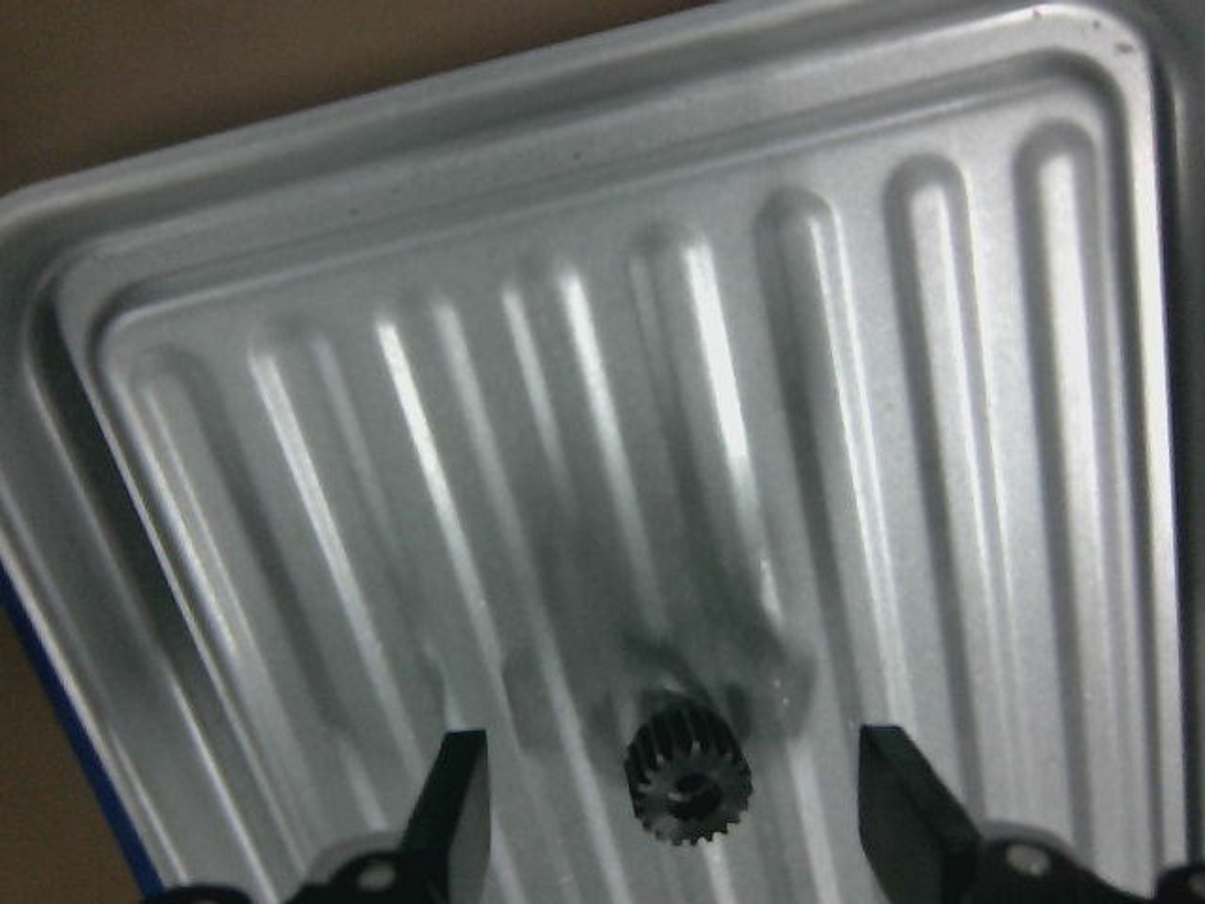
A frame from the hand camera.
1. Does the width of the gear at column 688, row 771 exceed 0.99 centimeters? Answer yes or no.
Yes.
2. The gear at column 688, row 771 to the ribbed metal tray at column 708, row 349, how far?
It comes to 7.4 centimeters.
